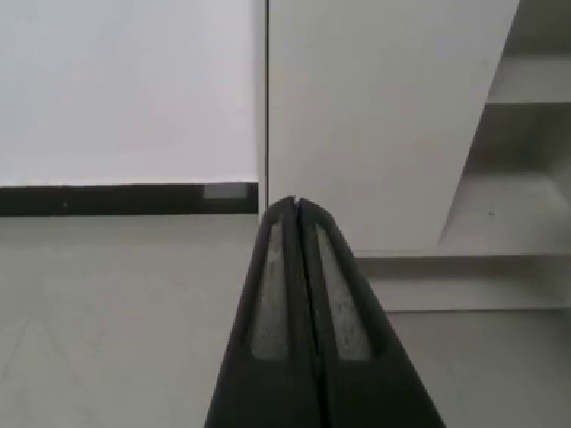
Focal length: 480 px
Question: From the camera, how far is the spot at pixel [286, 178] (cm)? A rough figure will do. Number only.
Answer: 48

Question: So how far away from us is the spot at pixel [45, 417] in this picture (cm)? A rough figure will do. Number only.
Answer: 50

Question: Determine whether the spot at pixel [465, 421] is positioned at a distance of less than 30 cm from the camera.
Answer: no

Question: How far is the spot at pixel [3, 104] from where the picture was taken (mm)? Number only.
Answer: 624

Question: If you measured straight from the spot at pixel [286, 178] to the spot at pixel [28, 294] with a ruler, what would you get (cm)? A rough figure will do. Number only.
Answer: 41

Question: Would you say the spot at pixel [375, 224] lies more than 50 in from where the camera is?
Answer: no

